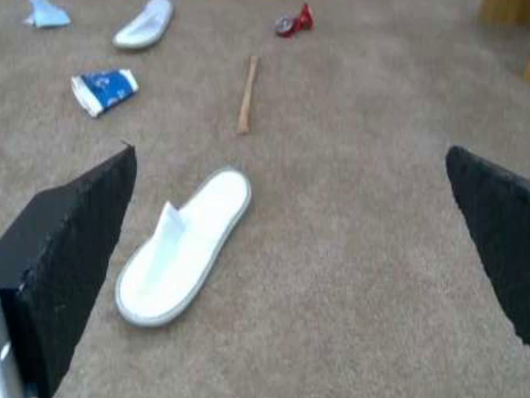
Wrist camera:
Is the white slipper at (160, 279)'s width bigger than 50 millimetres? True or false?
true
